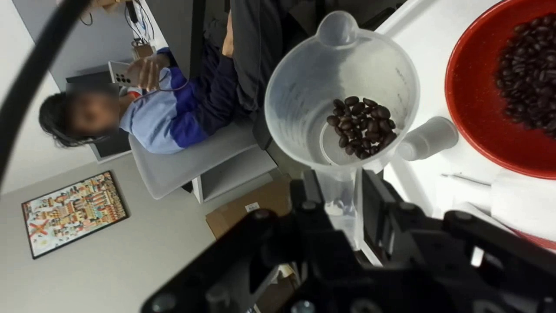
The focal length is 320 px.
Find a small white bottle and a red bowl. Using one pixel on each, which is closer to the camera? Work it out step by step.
Small white bottle: at (433, 137), depth ≈ 40.2 cm
Red bowl: at (518, 148), depth ≈ 31.6 cm
Comparison: 31.6 < 40.2
Closer: red bowl
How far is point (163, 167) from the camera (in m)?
1.274
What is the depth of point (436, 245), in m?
0.098
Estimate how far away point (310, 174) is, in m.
0.161
